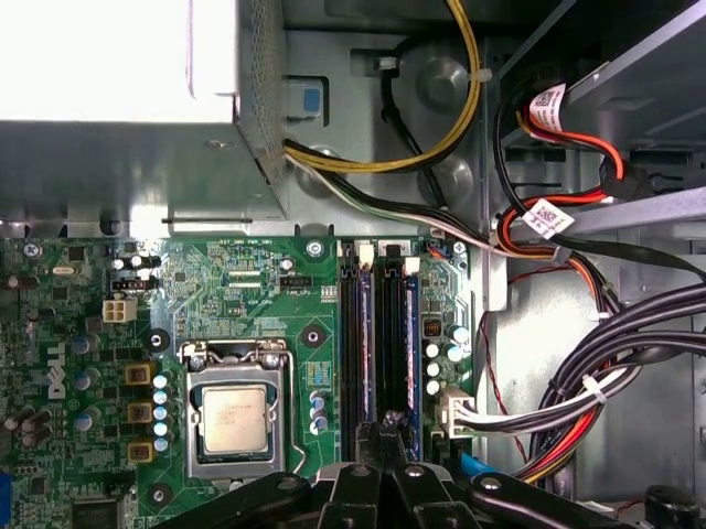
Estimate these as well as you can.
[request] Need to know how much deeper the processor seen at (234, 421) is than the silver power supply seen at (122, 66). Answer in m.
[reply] 0.134
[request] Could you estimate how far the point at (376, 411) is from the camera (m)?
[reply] 0.210
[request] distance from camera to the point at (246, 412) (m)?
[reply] 0.207
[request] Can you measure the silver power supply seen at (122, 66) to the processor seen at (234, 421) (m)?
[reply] 0.172
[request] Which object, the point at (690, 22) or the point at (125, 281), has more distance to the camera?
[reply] point at (125, 281)
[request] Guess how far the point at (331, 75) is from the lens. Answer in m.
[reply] 0.227
